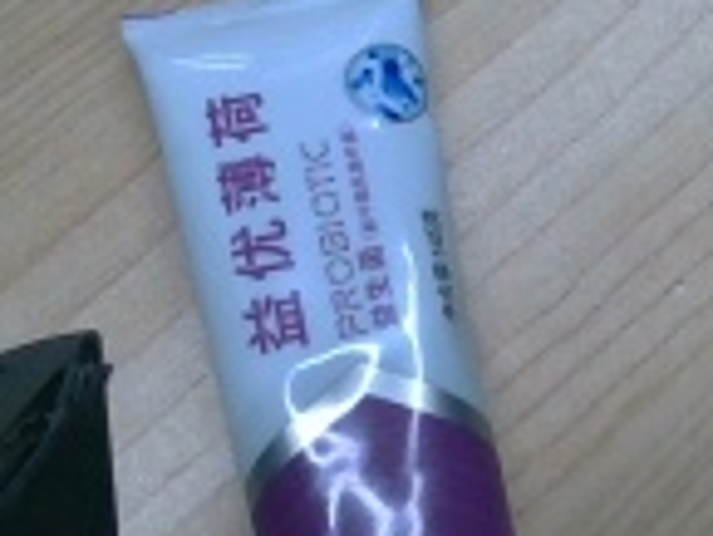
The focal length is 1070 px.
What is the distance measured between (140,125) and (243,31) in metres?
0.022

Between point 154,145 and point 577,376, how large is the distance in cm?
7.2

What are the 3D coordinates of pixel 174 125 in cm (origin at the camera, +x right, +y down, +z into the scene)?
(-2.6, -2.0, 15.2)

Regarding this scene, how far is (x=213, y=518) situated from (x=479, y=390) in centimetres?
4.3

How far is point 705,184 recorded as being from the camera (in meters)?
0.160

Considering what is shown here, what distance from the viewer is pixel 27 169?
0.164 meters

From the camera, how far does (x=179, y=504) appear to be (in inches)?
5.98

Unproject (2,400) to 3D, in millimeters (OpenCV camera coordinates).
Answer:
(-28, 10, 83)

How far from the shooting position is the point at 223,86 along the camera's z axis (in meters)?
0.152

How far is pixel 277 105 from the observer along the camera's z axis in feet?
0.493

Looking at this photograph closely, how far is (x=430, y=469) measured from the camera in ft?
0.439

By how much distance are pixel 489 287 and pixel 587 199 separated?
0.020 metres

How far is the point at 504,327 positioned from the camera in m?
0.156

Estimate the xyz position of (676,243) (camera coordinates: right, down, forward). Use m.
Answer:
(0.048, -0.004, 0.158)

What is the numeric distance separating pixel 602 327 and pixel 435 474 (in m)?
0.038

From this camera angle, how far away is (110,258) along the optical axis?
0.526ft

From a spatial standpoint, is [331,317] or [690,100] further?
[690,100]

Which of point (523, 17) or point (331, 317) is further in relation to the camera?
point (523, 17)

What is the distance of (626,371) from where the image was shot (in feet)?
0.506

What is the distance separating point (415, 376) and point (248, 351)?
22mm
